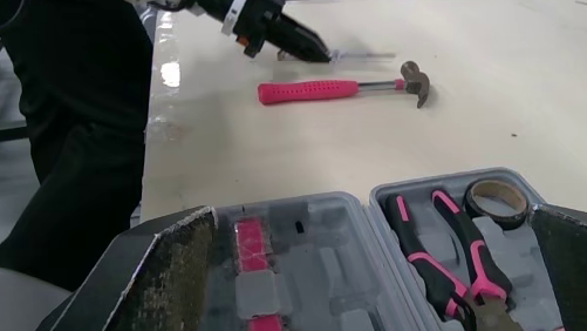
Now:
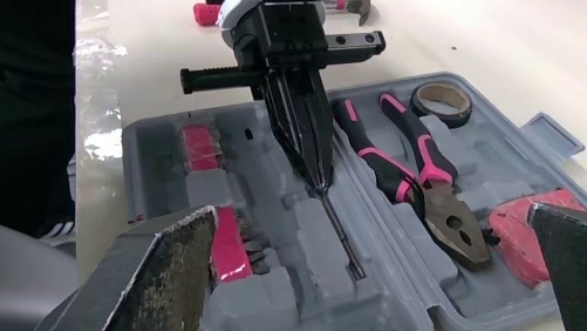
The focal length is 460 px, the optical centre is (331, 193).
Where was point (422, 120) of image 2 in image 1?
[475, 222]
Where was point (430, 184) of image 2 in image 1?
[482, 300]
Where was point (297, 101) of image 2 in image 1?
moved
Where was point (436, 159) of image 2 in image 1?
[489, 270]
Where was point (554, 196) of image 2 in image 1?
out of view
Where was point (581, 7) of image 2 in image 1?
out of view
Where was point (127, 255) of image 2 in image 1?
on the gripper
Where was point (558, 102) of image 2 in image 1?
out of view
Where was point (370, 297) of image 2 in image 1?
out of view
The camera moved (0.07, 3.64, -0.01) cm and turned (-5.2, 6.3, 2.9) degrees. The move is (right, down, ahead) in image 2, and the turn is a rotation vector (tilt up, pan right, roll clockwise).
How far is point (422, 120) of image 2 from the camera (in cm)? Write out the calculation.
Match in image 1: (475, 222)
Lens distortion: small
Corrected for the turn = (475, 222) rotated by (5.2, -6.3, -2.9) degrees = (421, 174)
Parallax in y = 174 − 120 = 54 px
Pixels from centre = 174 − 193 = -19 px
Depth = (focal length × move down − pixels from centre × move ahead) ÷ parallax = (460 × 3.64 − (-19) × (-0.01)) ÷ 54 = (1674.4 − 0.19) ÷ 54 = 1674.21 ÷ 54 = 31.0 cm
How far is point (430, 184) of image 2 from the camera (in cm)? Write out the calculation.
Match in image 1: (482, 300)
Lens distortion: small
Corrected for the turn = (482, 300) rotated by (5.2, -6.3, -2.9) degrees = (430, 248)
Parallax in y = 248 − 184 = 64 px
Pixels from centre = 248 − 193 = 55 px
Depth = (focal length × move down − pixels from centre × move ahead) ÷ parallax = (460 × 3.64 − 55 × (-0.01)) ÷ 64 = (1674.4 − (-0.55)) ÷ 64 = 1674.95 ÷ 64 = 26.2 cm
